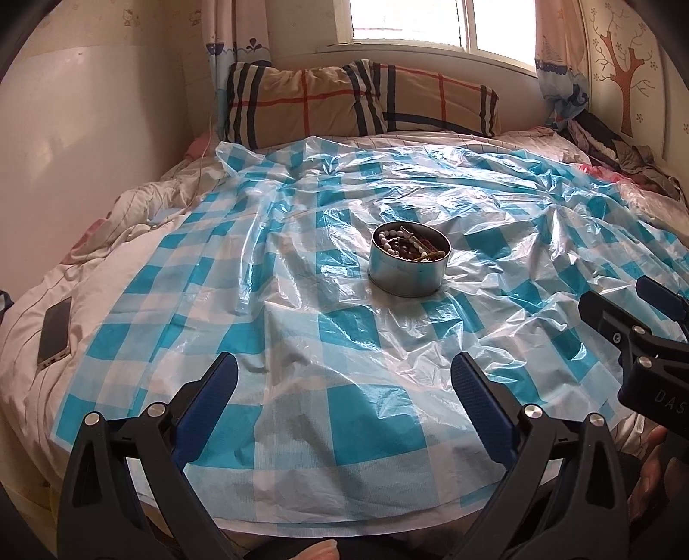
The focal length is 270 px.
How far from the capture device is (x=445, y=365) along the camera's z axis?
0.21m

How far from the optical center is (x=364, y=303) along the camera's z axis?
0.28 m

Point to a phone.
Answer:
(54, 331)

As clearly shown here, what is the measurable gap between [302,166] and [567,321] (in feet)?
2.38

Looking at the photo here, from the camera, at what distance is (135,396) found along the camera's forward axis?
165 millimetres

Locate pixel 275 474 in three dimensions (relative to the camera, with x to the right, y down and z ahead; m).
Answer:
(-0.043, 0.124, 0.133)

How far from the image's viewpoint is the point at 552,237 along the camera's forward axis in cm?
31.7

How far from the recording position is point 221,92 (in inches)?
30.38

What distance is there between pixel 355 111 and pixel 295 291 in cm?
86.7

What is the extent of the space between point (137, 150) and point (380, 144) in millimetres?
893

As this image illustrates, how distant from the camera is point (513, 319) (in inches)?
9.29

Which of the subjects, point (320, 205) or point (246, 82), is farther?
point (246, 82)

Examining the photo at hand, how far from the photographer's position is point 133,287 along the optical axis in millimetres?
286

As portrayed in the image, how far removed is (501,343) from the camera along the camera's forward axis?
212 mm

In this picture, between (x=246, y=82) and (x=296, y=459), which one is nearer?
(x=296, y=459)

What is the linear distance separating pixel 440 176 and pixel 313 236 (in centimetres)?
38.9

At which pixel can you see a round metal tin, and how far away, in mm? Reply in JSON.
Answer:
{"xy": [409, 271], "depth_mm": 277}

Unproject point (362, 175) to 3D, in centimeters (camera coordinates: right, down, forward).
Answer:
(5.1, -27.2, 64.6)

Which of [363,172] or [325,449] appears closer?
[325,449]

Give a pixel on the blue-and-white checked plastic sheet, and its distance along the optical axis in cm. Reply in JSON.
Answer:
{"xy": [344, 405], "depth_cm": 16.3}
